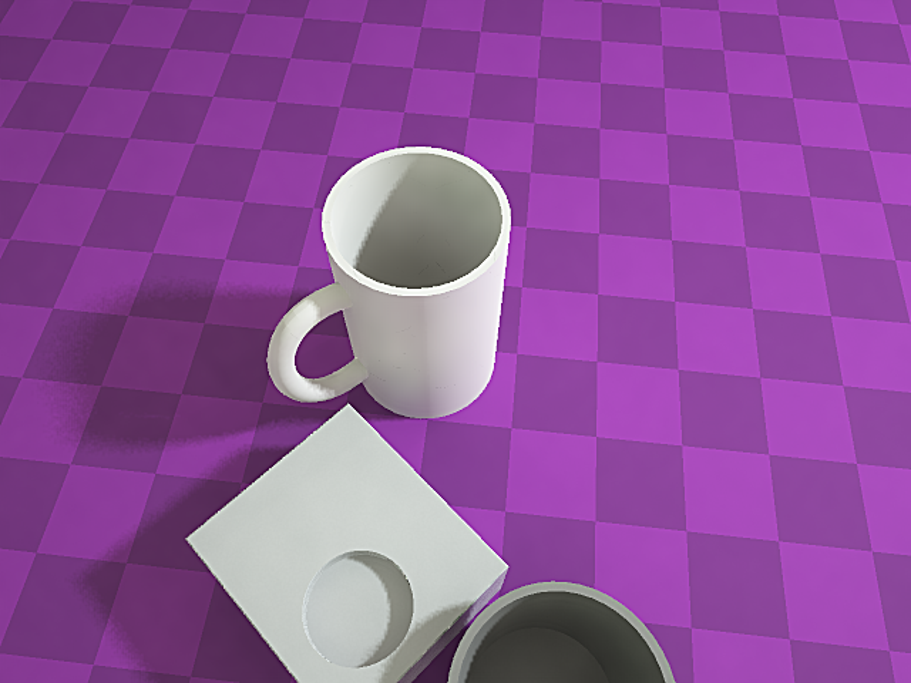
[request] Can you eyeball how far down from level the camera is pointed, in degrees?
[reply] 61 deg
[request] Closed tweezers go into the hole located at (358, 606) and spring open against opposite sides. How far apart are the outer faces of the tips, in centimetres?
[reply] 4 centimetres
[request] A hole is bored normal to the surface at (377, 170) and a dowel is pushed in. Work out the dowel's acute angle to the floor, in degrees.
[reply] 1 deg
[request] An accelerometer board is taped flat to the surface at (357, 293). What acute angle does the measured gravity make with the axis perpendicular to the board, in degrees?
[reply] 90 deg
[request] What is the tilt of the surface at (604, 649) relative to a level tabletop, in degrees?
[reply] 85 deg
